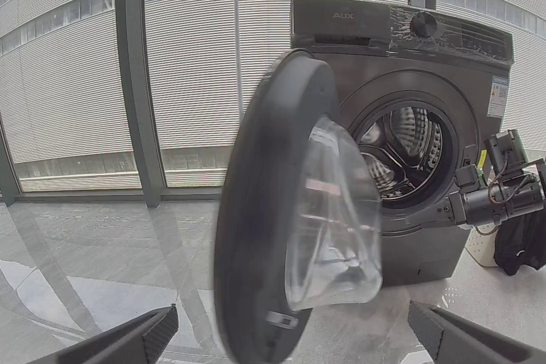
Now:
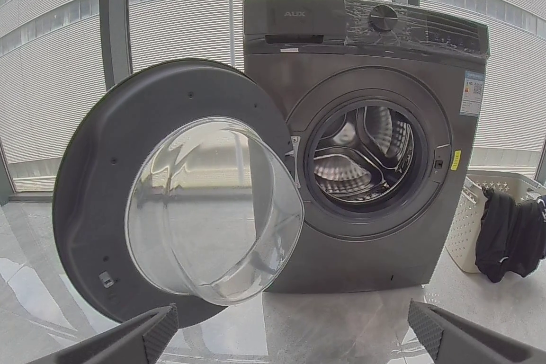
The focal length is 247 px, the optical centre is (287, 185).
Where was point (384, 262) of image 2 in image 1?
[412, 257]
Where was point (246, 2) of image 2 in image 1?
[294, 1]
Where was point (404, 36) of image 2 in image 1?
[442, 42]
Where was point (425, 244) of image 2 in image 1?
[450, 238]
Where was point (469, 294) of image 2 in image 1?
[488, 286]
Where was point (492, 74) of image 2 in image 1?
hidden
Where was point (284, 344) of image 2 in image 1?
[321, 339]
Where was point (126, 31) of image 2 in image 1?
[142, 28]
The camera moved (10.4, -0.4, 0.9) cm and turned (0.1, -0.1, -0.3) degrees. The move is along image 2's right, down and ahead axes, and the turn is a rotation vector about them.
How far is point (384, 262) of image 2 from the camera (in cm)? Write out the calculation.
In image 1: (412, 257)
Lens distortion: too large to triangulate
Depth by eye ≈ 71.5 cm
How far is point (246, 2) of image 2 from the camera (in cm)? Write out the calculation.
In image 1: (294, 1)
Lens distortion: too large to triangulate
Depth by eye ≈ 43.6 cm
